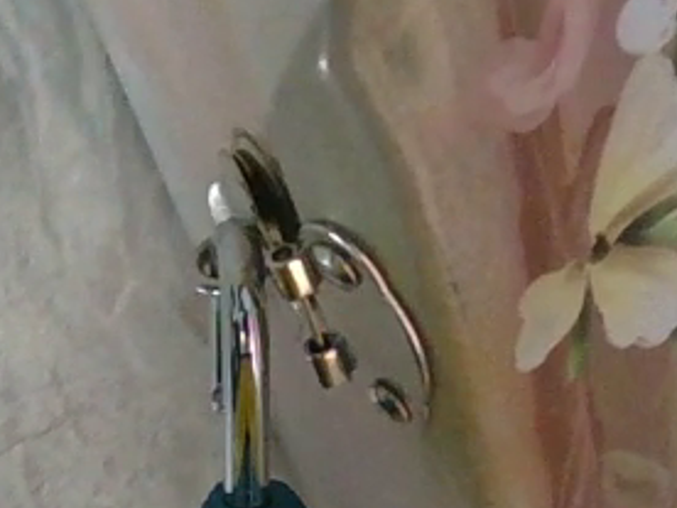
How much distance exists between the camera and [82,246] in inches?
6.12

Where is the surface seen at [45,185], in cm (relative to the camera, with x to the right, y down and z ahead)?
(-4.7, -1.1, 14.9)

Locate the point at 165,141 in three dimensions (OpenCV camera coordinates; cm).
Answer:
(-2.8, -1.8, 15.1)

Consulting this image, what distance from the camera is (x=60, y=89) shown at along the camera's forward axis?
144 mm

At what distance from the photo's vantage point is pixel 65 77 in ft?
0.472

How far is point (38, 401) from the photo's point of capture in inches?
6.37

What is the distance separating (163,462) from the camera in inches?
7.07

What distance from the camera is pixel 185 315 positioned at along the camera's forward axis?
0.556 ft

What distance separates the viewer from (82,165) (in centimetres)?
15.0

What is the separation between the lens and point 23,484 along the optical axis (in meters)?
0.167
